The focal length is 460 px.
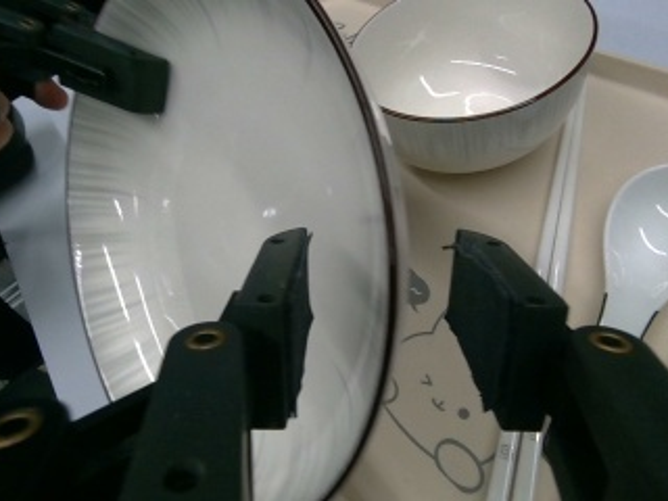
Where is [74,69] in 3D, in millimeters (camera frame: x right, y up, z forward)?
(-99, 69, 173)

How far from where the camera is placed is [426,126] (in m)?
0.191

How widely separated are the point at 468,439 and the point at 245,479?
5.94 inches

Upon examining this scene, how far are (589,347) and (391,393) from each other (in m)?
0.138

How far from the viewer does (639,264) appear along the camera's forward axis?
18.4cm

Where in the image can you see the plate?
(213, 209)

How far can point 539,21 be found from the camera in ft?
0.761

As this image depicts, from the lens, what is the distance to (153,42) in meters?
0.179

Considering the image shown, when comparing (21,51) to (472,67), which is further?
(472,67)

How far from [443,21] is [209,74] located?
151 mm

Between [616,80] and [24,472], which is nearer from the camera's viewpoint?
[24,472]

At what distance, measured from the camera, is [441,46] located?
0.861ft

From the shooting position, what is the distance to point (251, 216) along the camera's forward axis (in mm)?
183

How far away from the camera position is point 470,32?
0.257 m

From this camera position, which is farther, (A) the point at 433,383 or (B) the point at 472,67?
(B) the point at 472,67

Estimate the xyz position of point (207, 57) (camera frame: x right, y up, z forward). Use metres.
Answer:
(-0.047, 0.072, 0.170)

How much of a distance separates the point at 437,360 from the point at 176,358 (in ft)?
0.497

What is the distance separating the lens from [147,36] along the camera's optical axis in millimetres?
178
